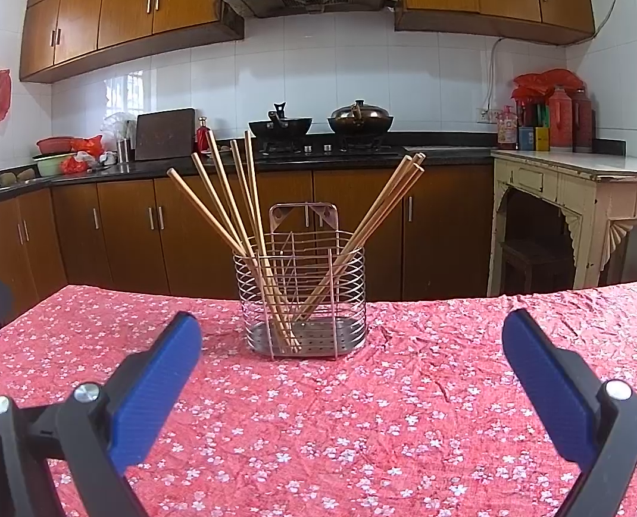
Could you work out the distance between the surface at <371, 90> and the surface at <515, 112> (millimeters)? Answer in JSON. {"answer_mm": 814}
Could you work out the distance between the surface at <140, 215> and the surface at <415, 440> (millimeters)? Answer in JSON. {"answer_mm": 1618}
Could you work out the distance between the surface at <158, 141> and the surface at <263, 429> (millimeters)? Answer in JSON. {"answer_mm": 2018}
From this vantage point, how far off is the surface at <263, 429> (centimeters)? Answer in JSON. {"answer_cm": 30.2}
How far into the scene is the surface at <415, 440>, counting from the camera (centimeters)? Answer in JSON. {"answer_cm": 27.6}
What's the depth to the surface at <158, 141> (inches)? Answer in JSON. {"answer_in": 75.5}
